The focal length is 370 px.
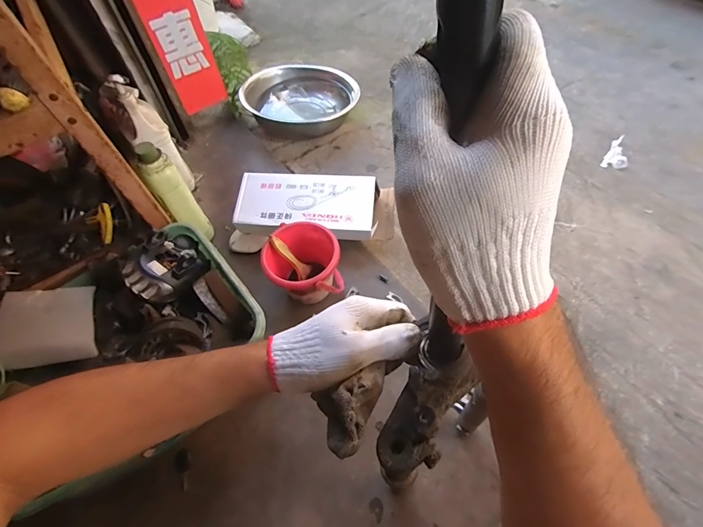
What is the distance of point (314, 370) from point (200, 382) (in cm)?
9.1

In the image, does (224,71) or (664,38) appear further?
(664,38)

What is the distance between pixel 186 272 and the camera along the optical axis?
2.221 ft

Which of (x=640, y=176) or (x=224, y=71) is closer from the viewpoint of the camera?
(x=224, y=71)

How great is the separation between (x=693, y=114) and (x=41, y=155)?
2259 millimetres

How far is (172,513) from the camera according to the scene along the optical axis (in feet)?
1.985

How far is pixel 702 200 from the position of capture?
48.12 inches

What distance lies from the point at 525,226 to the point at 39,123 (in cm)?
63.8

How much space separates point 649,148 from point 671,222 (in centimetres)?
41.0

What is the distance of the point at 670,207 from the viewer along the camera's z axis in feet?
3.806

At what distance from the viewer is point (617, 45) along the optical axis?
72.57 inches

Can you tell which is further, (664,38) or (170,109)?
(664,38)

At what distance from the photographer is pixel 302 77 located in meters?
1.283

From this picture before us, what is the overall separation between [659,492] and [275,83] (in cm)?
140.4

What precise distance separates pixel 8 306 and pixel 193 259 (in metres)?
0.320

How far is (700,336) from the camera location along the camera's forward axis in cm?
81.9

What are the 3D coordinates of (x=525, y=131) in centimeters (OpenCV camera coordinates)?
(6.5, -5.0, 13.8)

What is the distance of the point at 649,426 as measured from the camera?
0.676 m

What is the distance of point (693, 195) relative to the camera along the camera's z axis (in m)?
1.229

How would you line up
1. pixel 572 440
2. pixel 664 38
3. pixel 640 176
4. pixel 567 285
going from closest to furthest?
1. pixel 572 440
2. pixel 567 285
3. pixel 640 176
4. pixel 664 38

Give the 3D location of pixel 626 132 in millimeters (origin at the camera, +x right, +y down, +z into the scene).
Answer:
(1072, -512, 1432)

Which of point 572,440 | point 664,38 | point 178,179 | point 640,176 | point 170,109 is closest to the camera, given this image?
point 572,440

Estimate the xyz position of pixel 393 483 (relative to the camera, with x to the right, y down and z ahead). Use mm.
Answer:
(46, 241, 403)
